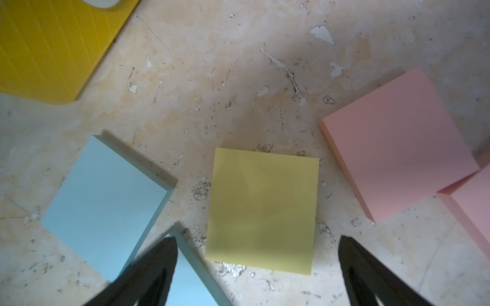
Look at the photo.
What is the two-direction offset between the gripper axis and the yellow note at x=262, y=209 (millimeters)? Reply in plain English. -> You point straight at the yellow note at x=262, y=209 after moving 6 mm right and 3 mm up.
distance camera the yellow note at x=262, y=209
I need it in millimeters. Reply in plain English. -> The yellow note at x=262, y=209 sits 114 mm from the camera.
